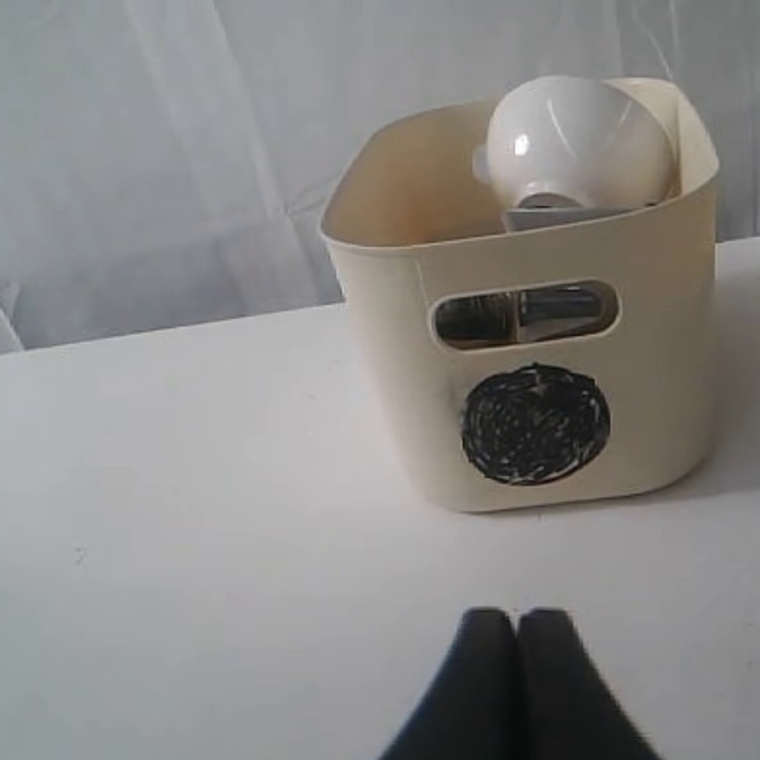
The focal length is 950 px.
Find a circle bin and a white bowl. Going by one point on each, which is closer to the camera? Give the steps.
Circle bin: at (508, 418), depth ≈ 42.2 cm
White bowl: at (572, 140), depth ≈ 50.7 cm
Comparison: 42.2 < 50.7
Closer to the camera: circle bin
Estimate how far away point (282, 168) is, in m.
0.752
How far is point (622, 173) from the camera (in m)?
0.509
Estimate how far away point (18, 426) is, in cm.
63.9
